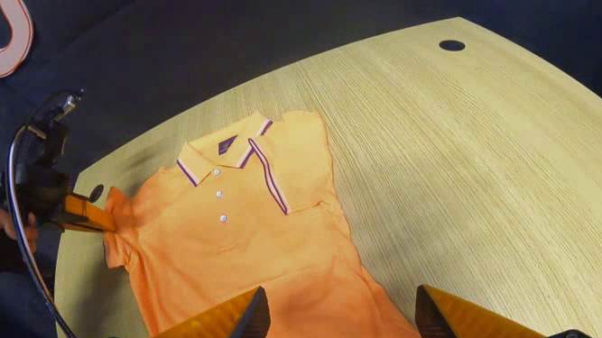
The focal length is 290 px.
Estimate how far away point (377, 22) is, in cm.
53.9
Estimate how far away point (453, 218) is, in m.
0.275
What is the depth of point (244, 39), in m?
0.484
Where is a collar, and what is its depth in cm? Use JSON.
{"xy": [201, 159], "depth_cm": 42.8}
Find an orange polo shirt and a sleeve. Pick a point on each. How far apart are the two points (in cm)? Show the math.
Orange polo shirt: pixel (234, 223), depth ≈ 33.4 cm
Sleeve: pixel (290, 149), depth ≈ 39.4 cm
Difference across the image ≈ 12.3 cm
Depth difference = 39.4 − 33.4 = 6.0 cm
Distance = √(difference across the image² + depth difference²) = √(12.3² + 6.0²) = 13.7 cm
